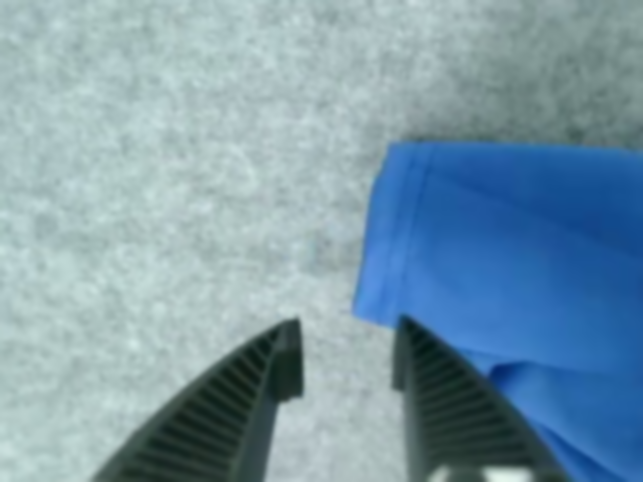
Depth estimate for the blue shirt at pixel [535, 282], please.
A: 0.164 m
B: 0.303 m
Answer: A
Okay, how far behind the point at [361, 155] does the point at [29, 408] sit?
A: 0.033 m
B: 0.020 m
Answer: A
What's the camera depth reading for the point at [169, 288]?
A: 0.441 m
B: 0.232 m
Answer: B
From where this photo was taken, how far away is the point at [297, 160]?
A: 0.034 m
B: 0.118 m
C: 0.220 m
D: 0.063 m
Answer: C
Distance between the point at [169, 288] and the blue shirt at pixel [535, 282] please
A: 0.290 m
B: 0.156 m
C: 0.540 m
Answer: B
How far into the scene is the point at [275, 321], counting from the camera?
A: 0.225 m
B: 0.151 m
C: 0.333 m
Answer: A
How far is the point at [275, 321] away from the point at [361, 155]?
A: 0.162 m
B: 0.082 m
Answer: B
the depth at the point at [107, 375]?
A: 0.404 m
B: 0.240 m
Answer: B
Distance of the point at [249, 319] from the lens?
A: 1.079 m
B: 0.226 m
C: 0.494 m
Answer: B
